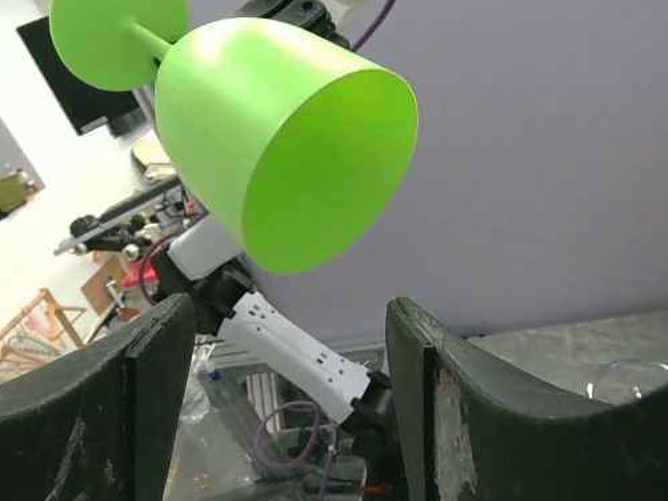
Input: Report the depth value at the spot at pixel 306,313. In inches, please.
Output: It's about 39.2 inches away.
Input: distance camera the spot at pixel 82,419
In inches, please.
Output: 2.9 inches or so.
Input: In this image, which is closer: the spot at pixel 442,267 or the spot at pixel 658,21?
Output: The spot at pixel 658,21, I think.
Input: How far back from the lens is the spot at pixel 242,371, in inches?
Output: Looks like 40.3 inches.
Input: Give me the direct distance from the spot at pixel 583,324 to the spot at pixel 3,247. In inches, please.
Output: I'd say 115.5 inches.
Input: Now determine: the spot at pixel 583,324 or the spot at pixel 3,247, which is farther from the camera?
Output: That would be the spot at pixel 3,247.
Input: how far is the spot at pixel 82,419 from the spot at pixel 306,313 in real life
In inches, please.
Output: It's about 36.5 inches.
